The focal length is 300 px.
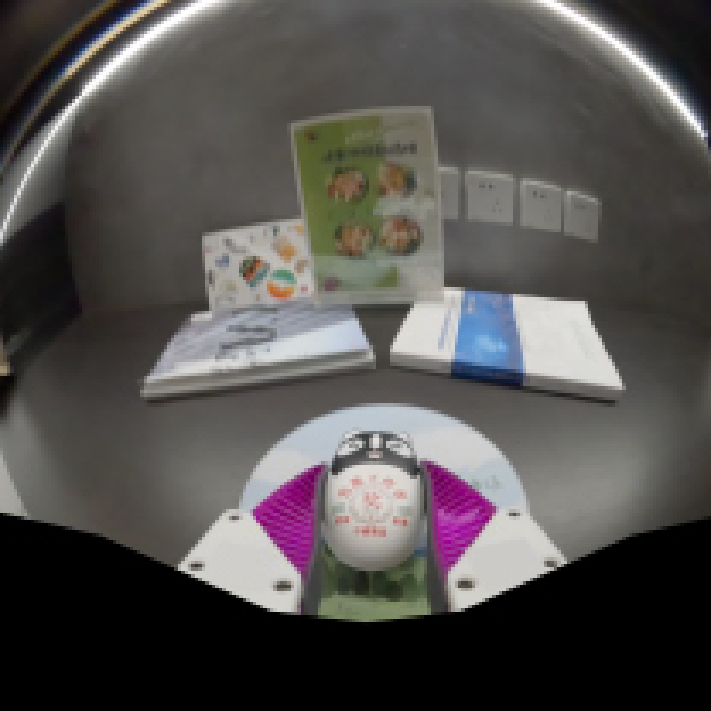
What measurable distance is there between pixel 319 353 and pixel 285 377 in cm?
4.8

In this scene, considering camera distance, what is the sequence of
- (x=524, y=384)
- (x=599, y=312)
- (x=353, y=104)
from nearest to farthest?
(x=524, y=384) < (x=353, y=104) < (x=599, y=312)

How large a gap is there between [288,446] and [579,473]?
264 mm

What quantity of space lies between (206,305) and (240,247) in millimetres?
151

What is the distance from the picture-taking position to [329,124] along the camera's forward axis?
0.339 metres

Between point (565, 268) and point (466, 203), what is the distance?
0.240 metres

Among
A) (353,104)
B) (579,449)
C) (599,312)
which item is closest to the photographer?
(579,449)

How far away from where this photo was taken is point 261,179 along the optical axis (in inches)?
18.00

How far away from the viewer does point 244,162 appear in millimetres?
440

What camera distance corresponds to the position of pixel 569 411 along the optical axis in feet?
0.845

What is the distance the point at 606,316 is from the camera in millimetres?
449

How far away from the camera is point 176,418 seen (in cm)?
29.0

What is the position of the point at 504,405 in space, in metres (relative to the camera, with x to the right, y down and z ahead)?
(0.154, 0.052, 0.281)

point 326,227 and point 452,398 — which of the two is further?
point 326,227

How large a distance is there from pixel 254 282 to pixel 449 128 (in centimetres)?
44.1

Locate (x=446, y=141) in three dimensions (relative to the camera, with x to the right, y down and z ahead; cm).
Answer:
(14.7, -35.5, 38.5)

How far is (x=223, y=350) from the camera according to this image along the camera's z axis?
0.382 metres

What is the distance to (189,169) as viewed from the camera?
44.5 cm

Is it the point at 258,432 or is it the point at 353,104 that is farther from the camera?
the point at 353,104

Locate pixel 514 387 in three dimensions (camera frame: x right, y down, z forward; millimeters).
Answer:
(179, 37, 303)

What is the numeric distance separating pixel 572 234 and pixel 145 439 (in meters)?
0.739

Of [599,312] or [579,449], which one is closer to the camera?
[579,449]

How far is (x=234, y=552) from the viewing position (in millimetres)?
72
